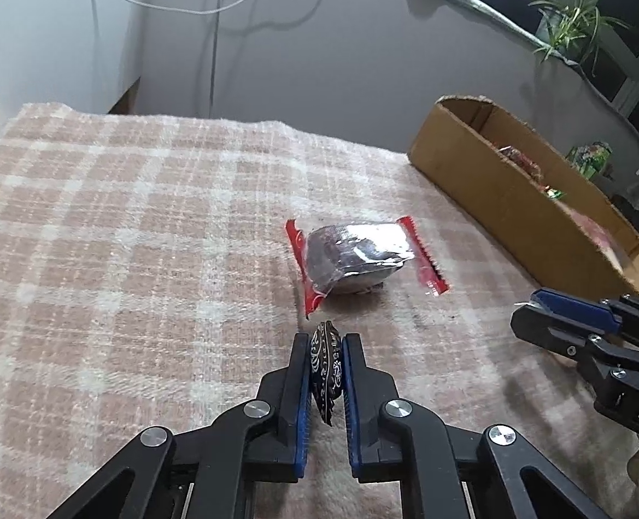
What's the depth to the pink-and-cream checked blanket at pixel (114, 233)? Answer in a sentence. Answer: Relative to the camera, the pink-and-cream checked blanket at pixel (114, 233) sits at a depth of 15.0 centimetres.
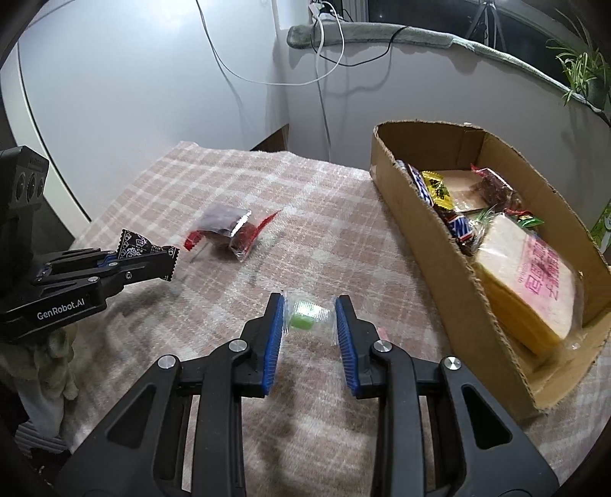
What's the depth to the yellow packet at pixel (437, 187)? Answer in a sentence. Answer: Relative to the camera, the yellow packet at pixel (437, 187) sits at a depth of 19.9 centimetres.
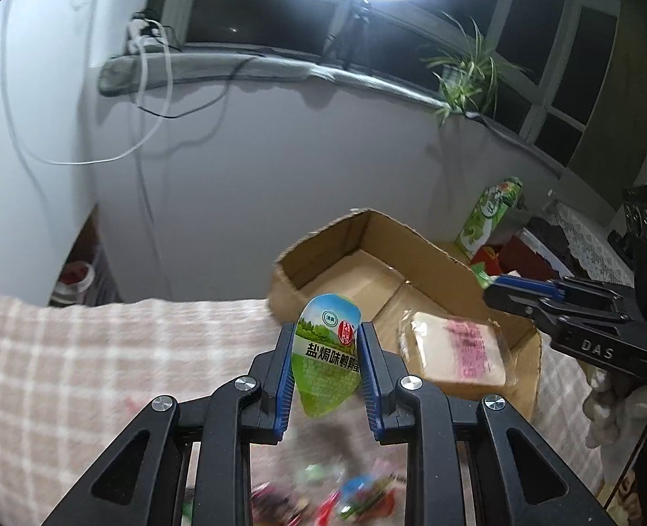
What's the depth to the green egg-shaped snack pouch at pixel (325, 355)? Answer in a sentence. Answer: Relative to the camera, the green egg-shaped snack pouch at pixel (325, 355) sits at a depth of 10.0 centimetres.
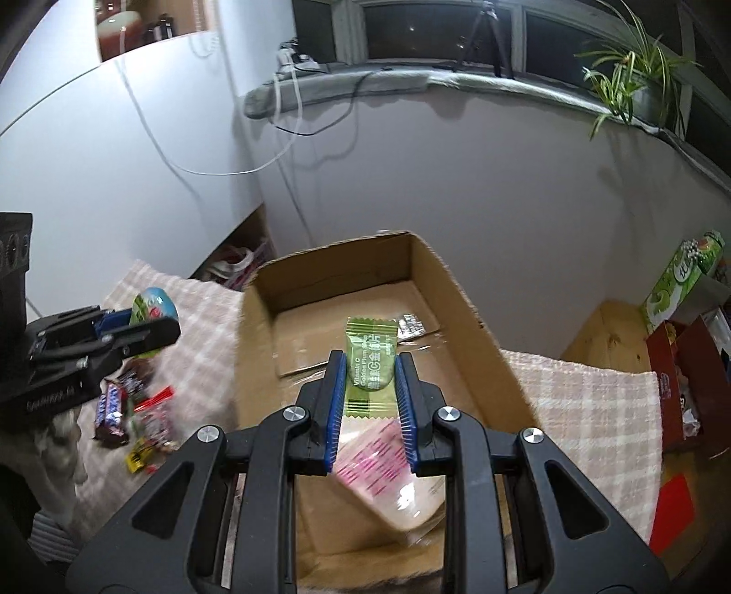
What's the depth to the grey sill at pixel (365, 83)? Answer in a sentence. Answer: Relative to the camera, the grey sill at pixel (365, 83) sits at a depth of 42.1 centimetres.
